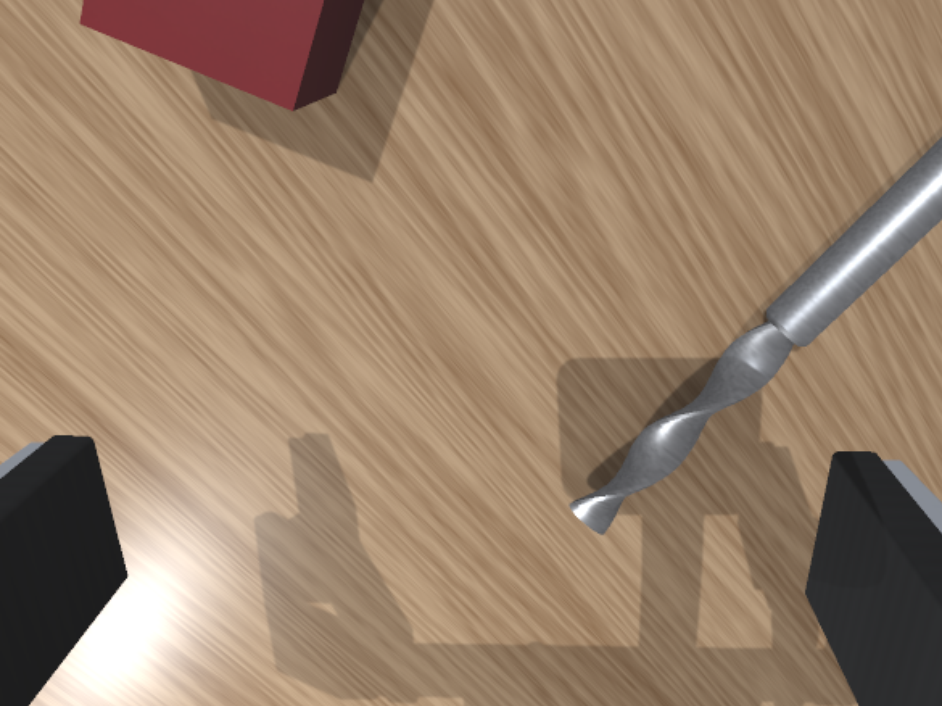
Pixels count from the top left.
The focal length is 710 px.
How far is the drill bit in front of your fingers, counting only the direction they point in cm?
6.1 cm
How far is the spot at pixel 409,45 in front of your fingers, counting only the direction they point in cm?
6.7 cm
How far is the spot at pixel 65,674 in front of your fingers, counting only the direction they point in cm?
6.7 cm
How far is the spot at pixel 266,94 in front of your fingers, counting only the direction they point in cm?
3.5 cm
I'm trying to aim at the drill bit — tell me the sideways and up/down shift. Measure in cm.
Right 6.8 cm, then up 0.9 cm
